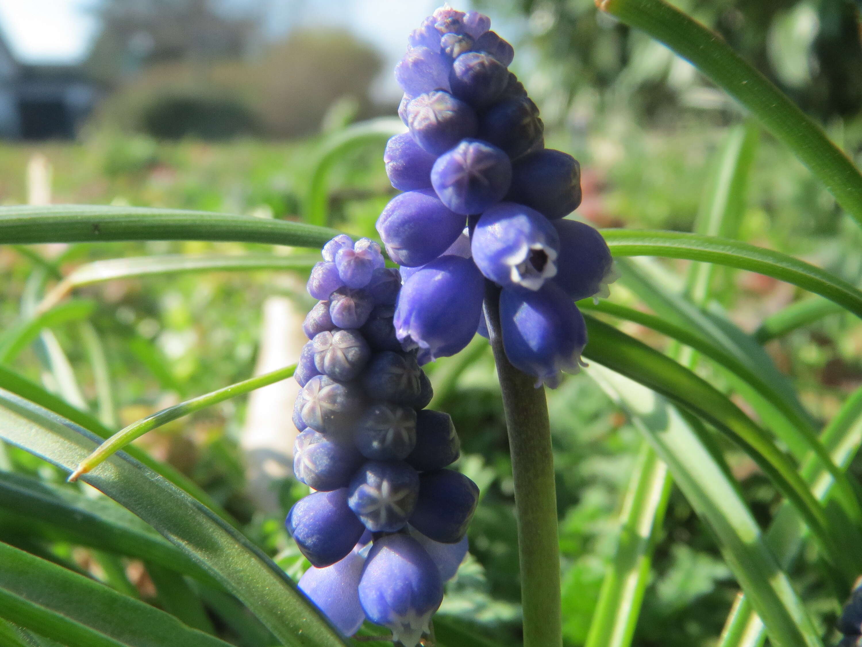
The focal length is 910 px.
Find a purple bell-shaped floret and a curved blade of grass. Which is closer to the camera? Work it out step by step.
Purple bell-shaped floret: at (440, 308), depth ≈ 4.3 cm
Curved blade of grass: at (171, 266), depth ≈ 7.6 cm
Comparison: 4.3 < 7.6
Answer: purple bell-shaped floret
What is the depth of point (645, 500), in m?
0.068
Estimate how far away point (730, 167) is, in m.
0.085
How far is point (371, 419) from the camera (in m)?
0.045
